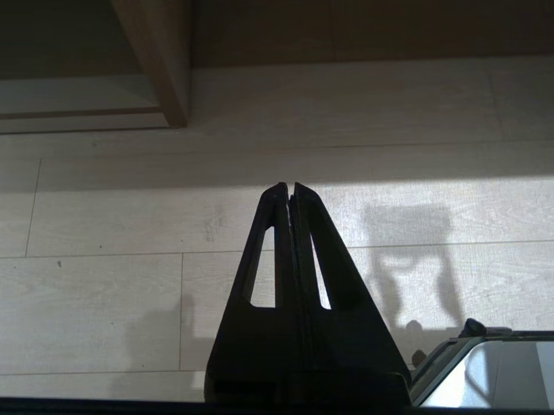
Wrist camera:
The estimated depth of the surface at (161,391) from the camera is 23.4 in.
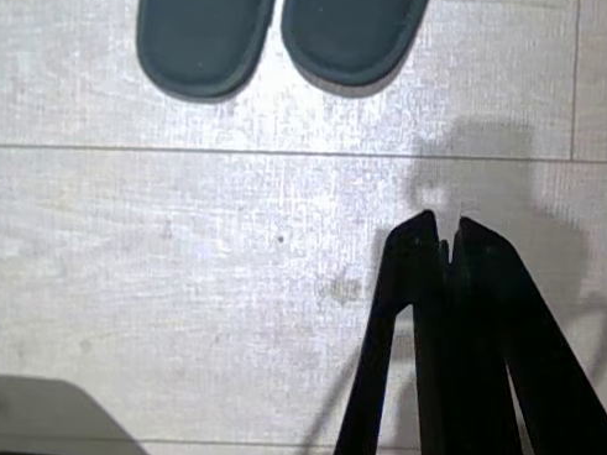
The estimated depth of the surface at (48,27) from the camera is 21.5 in.
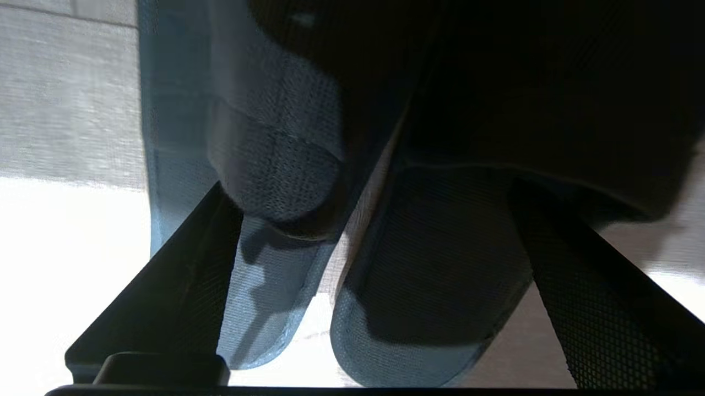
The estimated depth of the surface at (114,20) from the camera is 5.2 in.
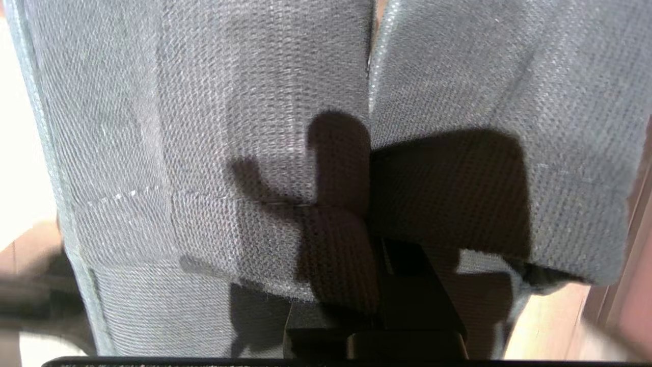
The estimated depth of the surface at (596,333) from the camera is 18.2 in.
